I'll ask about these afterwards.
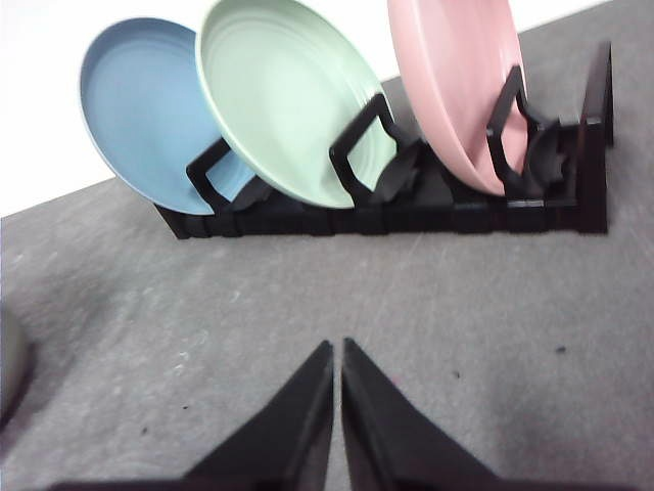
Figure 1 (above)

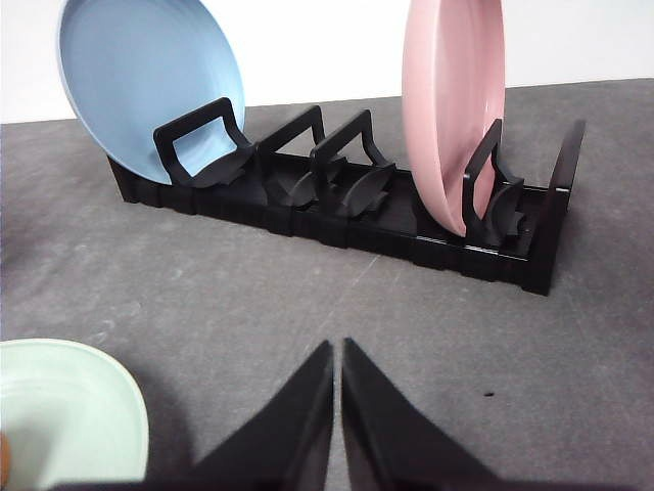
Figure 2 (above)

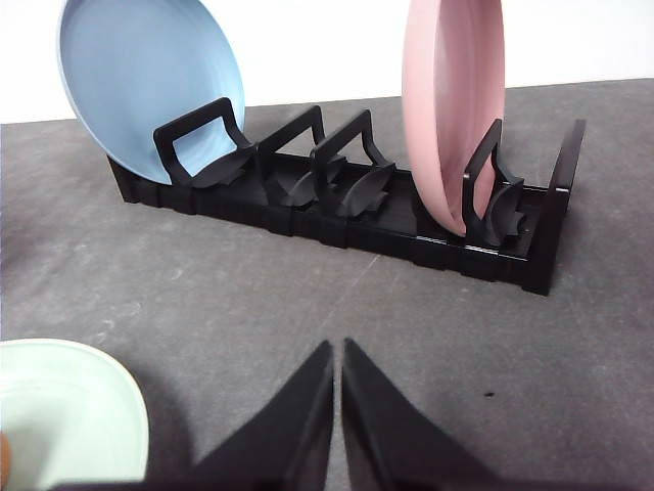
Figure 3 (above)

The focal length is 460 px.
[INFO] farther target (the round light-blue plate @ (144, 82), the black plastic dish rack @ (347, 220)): the round light-blue plate
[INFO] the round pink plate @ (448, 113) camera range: 36 cm
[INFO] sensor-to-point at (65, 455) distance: 23 cm
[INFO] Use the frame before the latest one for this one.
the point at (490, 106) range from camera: 41 cm
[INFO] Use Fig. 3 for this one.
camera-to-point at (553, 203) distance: 28 cm
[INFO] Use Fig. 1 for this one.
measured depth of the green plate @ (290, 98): 40 cm
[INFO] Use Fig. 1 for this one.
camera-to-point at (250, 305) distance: 36 cm
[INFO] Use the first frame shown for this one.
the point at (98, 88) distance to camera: 41 cm
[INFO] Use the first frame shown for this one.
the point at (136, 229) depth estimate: 57 cm
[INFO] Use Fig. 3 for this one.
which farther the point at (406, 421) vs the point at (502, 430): the point at (502, 430)
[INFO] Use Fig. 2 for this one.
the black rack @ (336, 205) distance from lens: 37 cm
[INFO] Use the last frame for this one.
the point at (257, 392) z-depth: 26 cm
